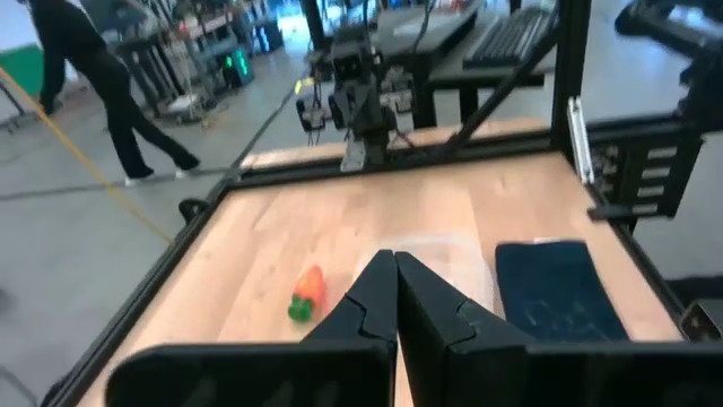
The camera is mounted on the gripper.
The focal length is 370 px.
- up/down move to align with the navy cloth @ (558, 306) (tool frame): 202 millimeters down
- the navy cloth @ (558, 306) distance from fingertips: 398 millimeters
